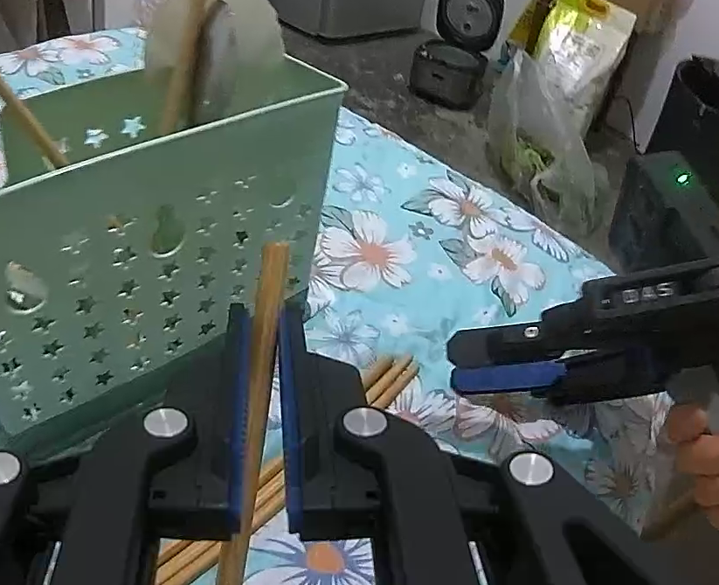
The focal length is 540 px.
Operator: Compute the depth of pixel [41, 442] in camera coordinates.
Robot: The depth is 208 mm.
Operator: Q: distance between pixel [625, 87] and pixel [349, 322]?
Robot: Around 1971 mm.
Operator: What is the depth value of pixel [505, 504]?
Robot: That's 75 mm.
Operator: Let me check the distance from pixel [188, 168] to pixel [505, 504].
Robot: Estimated: 153 mm.
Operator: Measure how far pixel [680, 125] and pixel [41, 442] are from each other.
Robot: It's about 1732 mm.
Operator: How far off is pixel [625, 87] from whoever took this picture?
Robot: Depth: 1795 mm.
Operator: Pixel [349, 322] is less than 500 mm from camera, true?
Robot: Yep.
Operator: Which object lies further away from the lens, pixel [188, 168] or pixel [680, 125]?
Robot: That would be pixel [680, 125].
